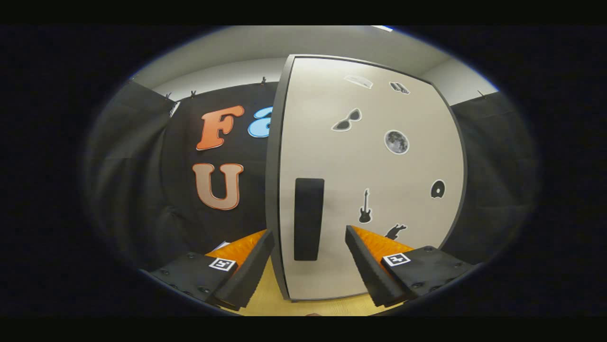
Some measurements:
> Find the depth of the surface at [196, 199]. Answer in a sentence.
The camera is separated from the surface at [196, 199] by 74.0 cm.
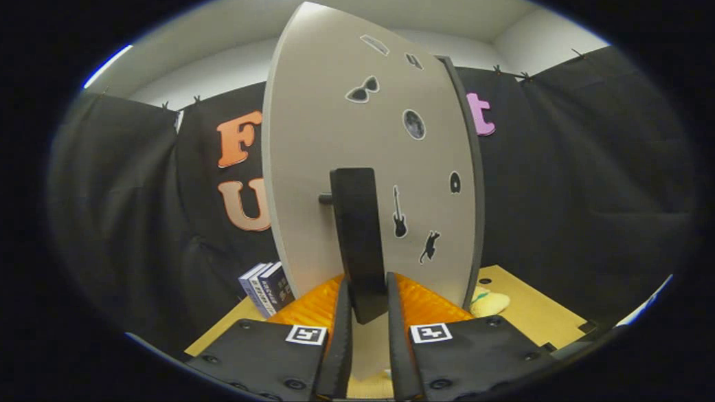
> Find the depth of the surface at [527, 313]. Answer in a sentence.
The camera is separated from the surface at [527, 313] by 49.7 cm.
